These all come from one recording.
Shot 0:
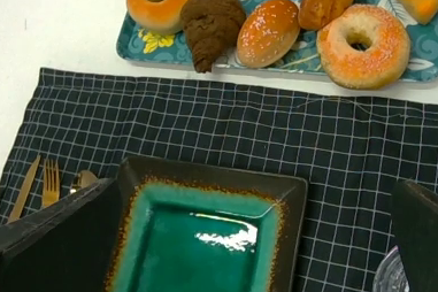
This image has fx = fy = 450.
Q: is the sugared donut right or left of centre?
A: right
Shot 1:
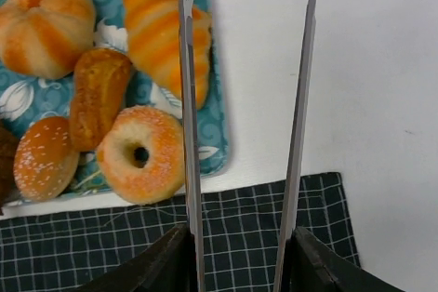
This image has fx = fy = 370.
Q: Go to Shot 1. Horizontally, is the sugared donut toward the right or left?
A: left
